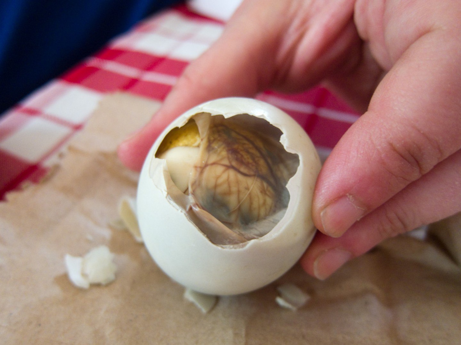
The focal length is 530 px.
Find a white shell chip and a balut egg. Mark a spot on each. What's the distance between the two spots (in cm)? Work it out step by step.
White shell chip: pixel (91, 267), depth ≈ 14.9 cm
Balut egg: pixel (228, 195), depth ≈ 13.4 cm
Gap in the image plane ≈ 4.4 cm
Depth gap = 14.9 − 13.4 = 1.5 cm
Total distance = √(gap in the image plane² + depth gap²) = √(4.4² + 1.5²) = 4.6 cm
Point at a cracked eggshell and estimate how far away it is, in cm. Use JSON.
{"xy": [231, 259], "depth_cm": 12.3}
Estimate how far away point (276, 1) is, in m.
0.180
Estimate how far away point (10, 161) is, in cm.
19.3
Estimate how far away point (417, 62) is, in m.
0.123
